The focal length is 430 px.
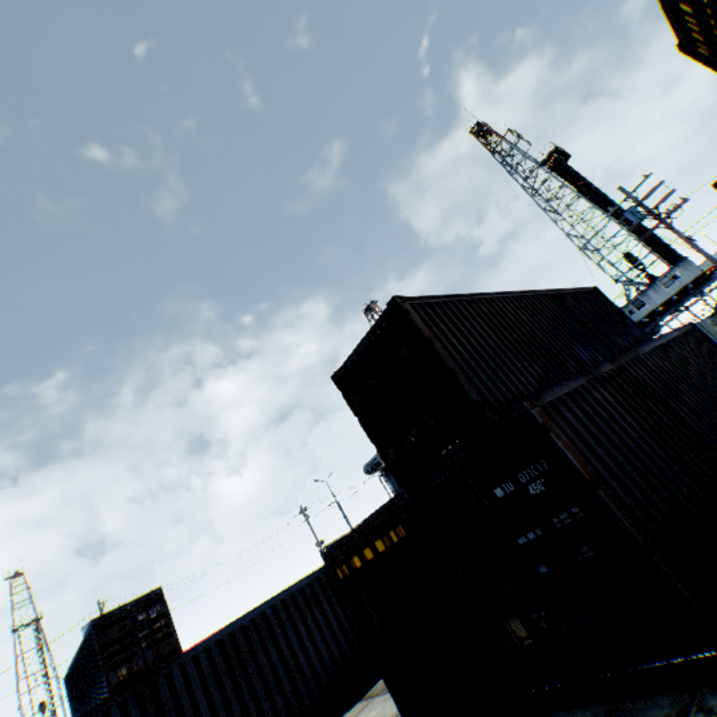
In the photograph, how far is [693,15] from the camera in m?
5.16

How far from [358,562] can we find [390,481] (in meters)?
21.4

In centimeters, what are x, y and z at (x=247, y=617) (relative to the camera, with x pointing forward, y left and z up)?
(1056, 271, -631)

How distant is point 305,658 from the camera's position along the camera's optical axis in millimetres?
10679

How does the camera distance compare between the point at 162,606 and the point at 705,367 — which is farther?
the point at 162,606

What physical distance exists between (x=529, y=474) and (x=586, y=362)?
722 centimetres

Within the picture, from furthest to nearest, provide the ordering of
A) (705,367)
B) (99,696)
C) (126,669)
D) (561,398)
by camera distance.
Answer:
(99,696) > (126,669) > (705,367) > (561,398)

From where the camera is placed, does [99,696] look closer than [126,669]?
No

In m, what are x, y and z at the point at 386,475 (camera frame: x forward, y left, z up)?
(28.54, -1.82, -7.70)

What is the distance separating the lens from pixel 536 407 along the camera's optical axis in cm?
506

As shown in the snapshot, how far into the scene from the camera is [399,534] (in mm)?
6765

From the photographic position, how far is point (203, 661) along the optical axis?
31.4 feet

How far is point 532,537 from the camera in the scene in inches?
205

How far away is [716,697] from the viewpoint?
4011mm

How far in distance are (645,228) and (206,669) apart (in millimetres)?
50032

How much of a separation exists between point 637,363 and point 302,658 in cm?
1008

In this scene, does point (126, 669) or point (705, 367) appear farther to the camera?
point (126, 669)

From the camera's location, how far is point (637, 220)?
19.8 m

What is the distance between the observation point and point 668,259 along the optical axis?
4030 cm

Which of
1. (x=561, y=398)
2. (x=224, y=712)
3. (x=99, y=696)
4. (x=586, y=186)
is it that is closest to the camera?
(x=561, y=398)

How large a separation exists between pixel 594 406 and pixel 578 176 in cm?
4705

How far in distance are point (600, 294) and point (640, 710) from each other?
1480 centimetres

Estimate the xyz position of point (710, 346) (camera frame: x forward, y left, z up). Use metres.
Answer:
(12.91, -10.29, 0.37)
